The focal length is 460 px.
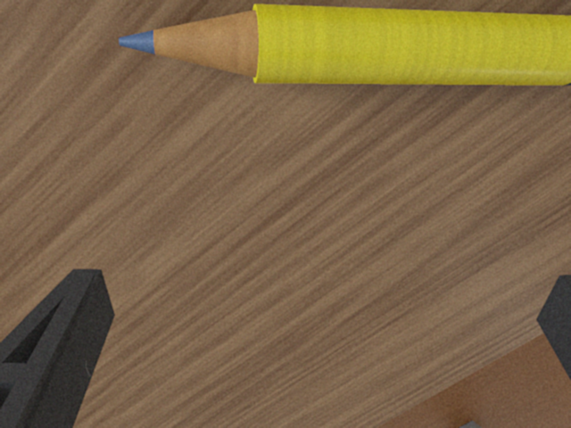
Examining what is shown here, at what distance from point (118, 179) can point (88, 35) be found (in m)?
0.04

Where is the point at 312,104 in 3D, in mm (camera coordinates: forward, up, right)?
(136, 32, 8)

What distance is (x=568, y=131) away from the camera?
0.16 m

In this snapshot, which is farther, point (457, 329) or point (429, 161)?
point (457, 329)

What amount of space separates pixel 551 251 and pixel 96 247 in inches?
7.04

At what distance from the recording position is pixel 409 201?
16.4 centimetres

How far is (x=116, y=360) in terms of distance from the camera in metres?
0.19

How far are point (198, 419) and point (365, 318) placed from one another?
0.10 m

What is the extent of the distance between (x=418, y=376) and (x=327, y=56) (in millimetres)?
181

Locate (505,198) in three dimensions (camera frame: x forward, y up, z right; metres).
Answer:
(0.171, 0.006, 0.082)

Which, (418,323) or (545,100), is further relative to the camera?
(418,323)

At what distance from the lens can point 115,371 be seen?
0.627 feet

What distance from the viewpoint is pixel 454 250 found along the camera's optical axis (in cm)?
18.2

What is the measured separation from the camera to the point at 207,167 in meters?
0.14

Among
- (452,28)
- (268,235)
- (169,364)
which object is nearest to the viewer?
(452,28)

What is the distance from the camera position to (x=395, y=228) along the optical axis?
17.0 centimetres

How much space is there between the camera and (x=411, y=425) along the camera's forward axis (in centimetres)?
156.0
